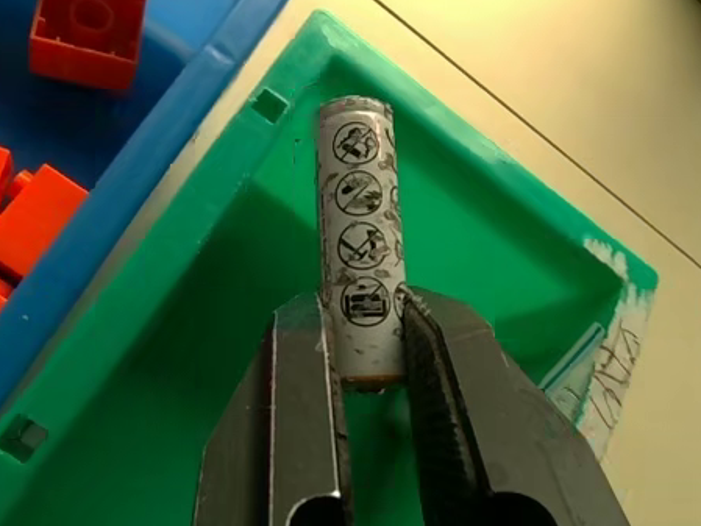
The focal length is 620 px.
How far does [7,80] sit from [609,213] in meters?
0.258

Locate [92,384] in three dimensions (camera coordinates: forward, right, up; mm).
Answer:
(110, -48, -23)

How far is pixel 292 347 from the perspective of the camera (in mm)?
78

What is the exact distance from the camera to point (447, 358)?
0.251ft

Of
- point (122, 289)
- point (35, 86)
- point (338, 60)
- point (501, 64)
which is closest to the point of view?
point (122, 289)

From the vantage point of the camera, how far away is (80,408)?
0.108 meters

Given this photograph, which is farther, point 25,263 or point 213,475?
point 25,263

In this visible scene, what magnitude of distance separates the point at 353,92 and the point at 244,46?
0.030 m

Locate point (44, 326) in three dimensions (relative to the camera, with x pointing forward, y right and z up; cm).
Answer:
(11.9, -6.2, -1.3)

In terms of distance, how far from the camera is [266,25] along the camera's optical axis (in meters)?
0.160

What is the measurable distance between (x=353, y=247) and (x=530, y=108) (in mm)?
221

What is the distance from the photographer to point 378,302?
0.097 meters

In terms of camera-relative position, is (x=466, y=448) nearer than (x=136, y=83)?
Yes

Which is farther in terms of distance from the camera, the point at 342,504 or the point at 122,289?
the point at 122,289

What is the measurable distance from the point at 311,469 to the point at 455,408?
0.060 ft

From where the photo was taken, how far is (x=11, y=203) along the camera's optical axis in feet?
0.515

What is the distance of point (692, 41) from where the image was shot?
0.361 metres

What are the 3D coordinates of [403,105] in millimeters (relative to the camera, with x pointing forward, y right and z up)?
(157, 13, 40)

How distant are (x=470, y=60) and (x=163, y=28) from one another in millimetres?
143

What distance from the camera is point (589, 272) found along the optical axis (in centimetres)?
17.8

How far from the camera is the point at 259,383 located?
0.071m

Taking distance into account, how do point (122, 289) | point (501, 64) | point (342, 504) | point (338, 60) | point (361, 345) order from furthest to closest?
1. point (501, 64)
2. point (338, 60)
3. point (122, 289)
4. point (361, 345)
5. point (342, 504)

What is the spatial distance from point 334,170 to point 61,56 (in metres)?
0.116
